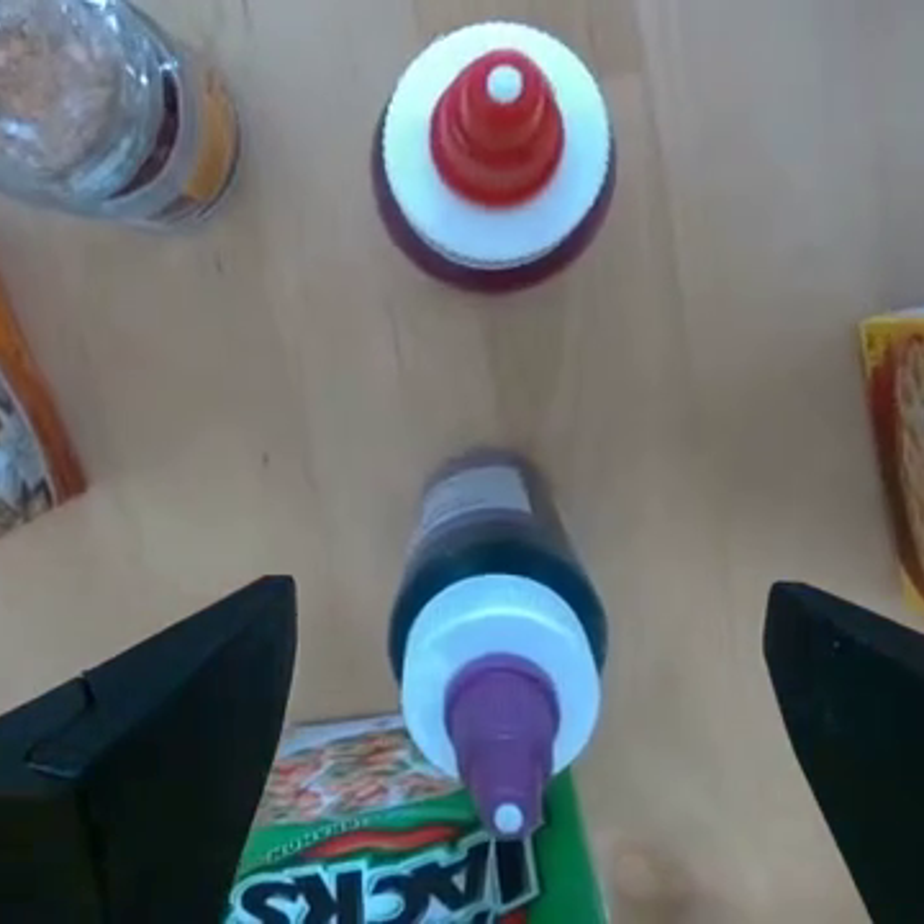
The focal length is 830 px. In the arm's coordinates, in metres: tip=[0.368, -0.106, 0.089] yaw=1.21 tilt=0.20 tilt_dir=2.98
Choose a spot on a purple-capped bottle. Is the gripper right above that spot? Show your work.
Purple-capped bottle: at (496, 642)
Spot straight below the gripper: (528, 614)
Offset right in the image ≈ -0.004 m
Offset up in the image ≈ -0.004 m
Image right, in the arm's axes = (cos(yaw), sin(yaw)) = (cos(1.21), sin(1.21)) = (0.353, 0.936)
Image up, in the arm's axes = (-sin(yaw), cos(yaw)) = (-0.936, 0.353)
Move = offset right × image right + offset up × image up = -0.004 × (0.353, 0.936) + (-0.004) × (-0.936, 0.353) = (0.002, -0.005) m
Target = tip + move = (0.368, -0.106) + (0.002, -0.005) = (0.370, -0.111) m
Length of the move = √(0.002² + (-0.005)²) = 0.005 m
Lined up (within 0.02 m)? 0.005 < 0.02, so yes
